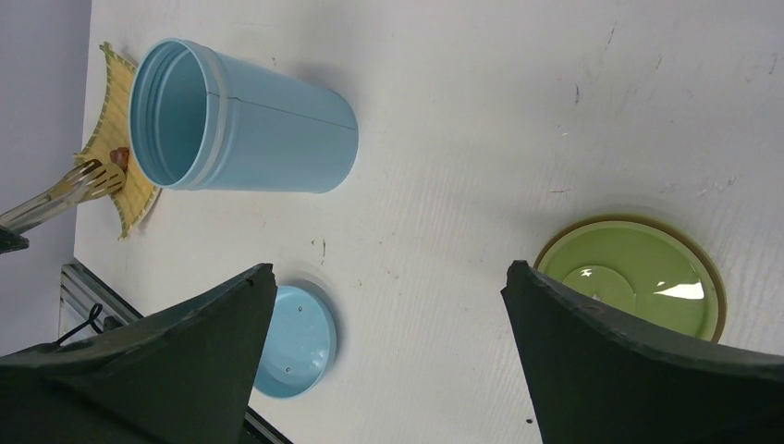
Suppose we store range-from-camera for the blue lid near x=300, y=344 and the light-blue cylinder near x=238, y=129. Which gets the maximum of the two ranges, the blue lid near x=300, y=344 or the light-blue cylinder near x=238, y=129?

the blue lid

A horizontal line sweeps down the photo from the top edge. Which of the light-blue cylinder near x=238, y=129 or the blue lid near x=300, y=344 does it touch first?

the light-blue cylinder

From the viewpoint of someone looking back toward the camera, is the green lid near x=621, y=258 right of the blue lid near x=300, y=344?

no

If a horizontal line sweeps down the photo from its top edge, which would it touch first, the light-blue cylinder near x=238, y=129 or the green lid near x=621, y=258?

the light-blue cylinder

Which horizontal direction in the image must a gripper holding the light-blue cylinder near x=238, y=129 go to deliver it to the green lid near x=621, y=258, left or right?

right

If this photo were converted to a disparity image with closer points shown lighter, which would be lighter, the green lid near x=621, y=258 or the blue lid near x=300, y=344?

the green lid

